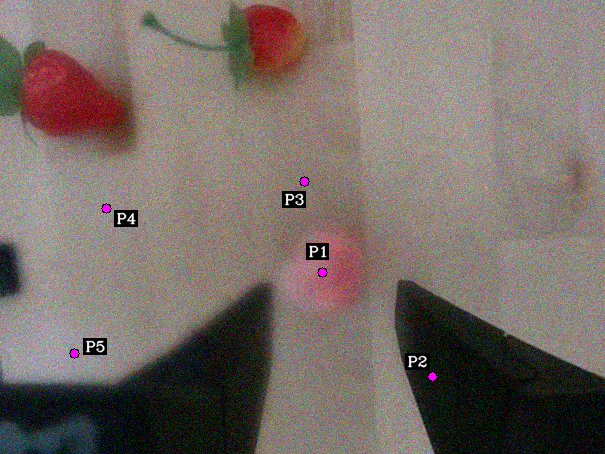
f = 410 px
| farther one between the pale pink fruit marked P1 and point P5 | Point P5 |
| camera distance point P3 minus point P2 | 77 mm |
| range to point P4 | 180 mm |
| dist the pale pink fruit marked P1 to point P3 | 40 mm |
